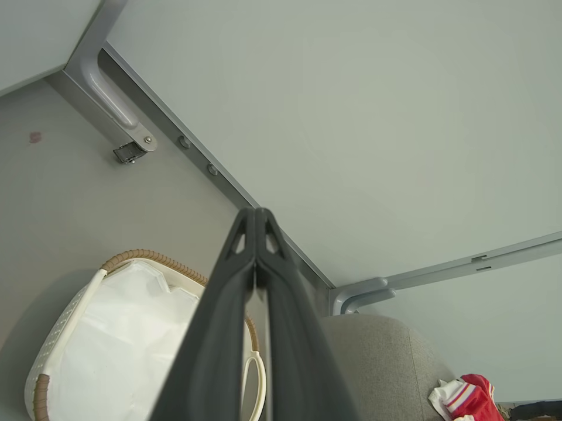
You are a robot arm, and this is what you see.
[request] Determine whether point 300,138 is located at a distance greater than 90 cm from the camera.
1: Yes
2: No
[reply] 2
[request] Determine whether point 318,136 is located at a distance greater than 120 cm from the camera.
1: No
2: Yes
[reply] 1
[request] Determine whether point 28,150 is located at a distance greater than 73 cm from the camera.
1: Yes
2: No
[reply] 2
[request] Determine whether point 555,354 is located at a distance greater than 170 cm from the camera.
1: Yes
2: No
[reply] 2
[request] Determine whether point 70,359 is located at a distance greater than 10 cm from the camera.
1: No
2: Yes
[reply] 2
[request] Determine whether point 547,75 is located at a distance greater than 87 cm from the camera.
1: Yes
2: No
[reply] 2
